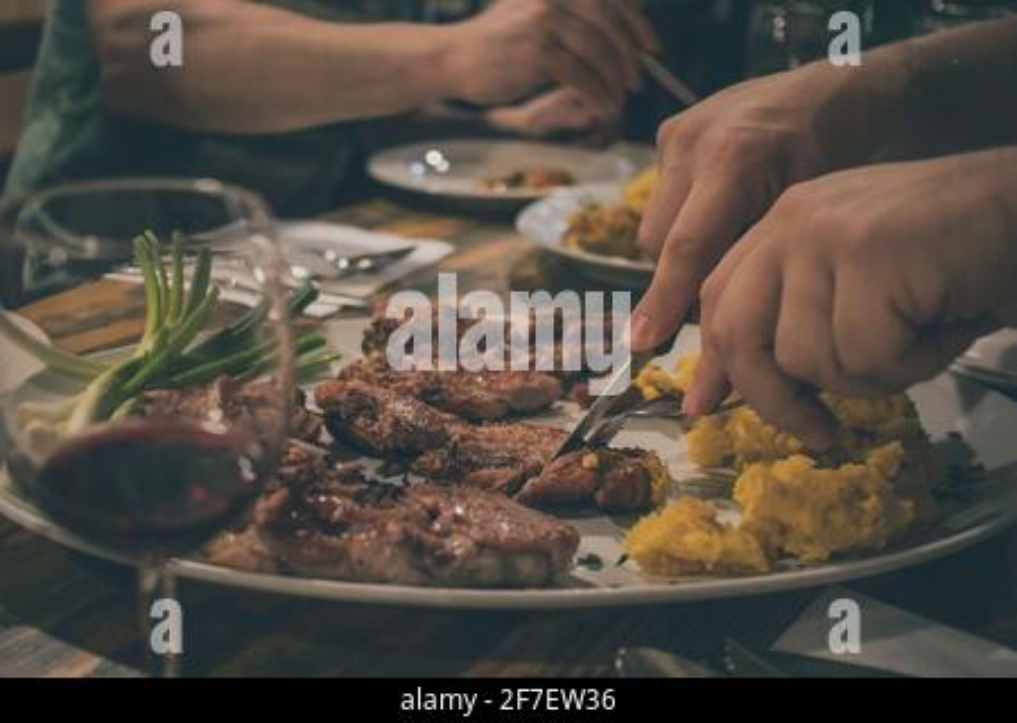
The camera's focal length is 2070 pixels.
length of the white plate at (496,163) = 21.3 cm
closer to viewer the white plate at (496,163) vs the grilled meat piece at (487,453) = the grilled meat piece
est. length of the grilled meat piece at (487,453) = 14.8 cm
